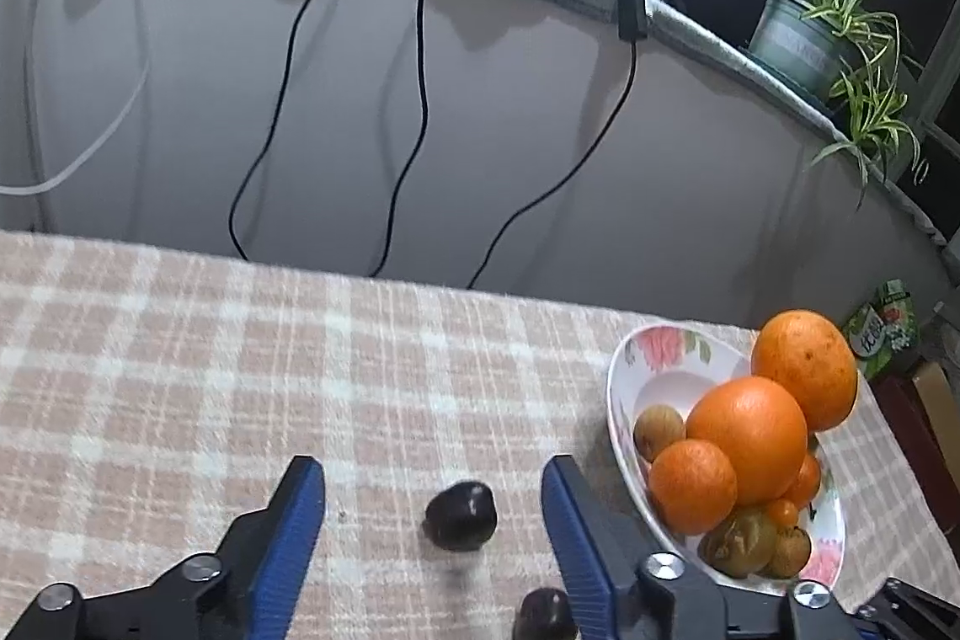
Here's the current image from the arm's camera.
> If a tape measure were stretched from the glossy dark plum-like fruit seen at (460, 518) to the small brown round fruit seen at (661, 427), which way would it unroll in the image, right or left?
right
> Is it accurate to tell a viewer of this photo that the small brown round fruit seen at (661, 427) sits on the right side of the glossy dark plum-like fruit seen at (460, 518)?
yes
